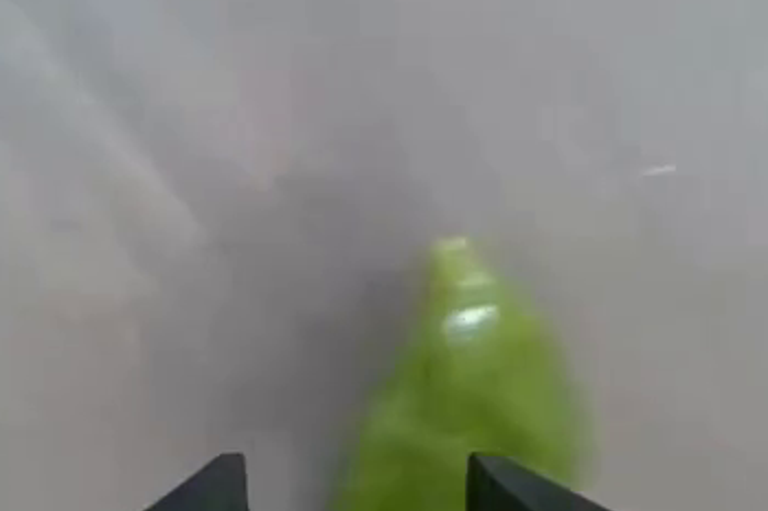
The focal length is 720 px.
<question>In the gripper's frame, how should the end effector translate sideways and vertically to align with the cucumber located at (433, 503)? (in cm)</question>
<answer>1.9 cm to the right; 3.1 cm down</answer>
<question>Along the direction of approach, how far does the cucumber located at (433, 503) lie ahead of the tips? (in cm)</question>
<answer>Roughly 4.4 cm</answer>
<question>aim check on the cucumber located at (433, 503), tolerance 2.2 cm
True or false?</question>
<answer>False</answer>
